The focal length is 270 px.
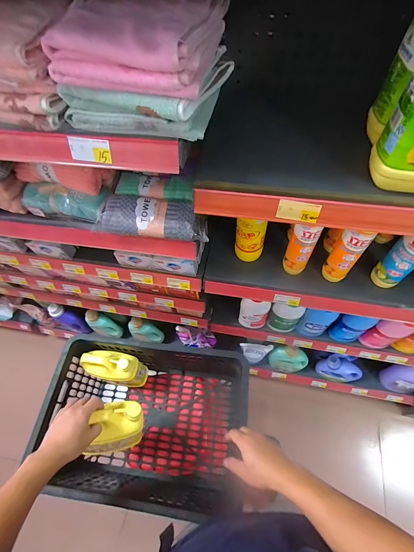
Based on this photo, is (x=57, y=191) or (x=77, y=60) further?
(x=57, y=191)

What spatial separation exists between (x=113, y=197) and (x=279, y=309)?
1.807 ft

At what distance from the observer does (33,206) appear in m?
0.57

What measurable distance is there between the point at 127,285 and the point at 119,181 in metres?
0.35

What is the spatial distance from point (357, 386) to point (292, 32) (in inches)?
47.59

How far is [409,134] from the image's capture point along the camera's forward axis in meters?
0.31

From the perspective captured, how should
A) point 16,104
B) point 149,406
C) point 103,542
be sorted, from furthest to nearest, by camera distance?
point 103,542
point 149,406
point 16,104

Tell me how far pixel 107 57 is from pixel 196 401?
893 millimetres

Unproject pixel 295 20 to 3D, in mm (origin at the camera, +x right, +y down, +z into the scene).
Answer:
(149, -430, 461)

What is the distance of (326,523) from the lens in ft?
1.11

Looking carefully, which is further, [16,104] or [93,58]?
[16,104]

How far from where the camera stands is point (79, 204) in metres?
0.55

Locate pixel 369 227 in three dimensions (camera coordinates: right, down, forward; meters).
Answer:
(0.243, -0.072, 0.408)

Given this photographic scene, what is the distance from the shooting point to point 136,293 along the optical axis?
2.828 ft

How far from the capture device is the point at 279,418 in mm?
1325

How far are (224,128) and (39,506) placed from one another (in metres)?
1.99

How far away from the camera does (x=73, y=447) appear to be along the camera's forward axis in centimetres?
47.5

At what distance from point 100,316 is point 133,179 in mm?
811

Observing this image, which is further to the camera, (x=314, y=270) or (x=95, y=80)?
(x=314, y=270)

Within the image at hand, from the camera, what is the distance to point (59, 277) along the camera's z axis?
87.7cm

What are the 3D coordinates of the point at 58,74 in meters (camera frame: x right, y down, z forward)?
(-0.166, -0.226, 0.306)

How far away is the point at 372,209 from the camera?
38.7 centimetres

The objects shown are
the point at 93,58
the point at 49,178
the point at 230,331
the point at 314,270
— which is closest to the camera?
the point at 93,58
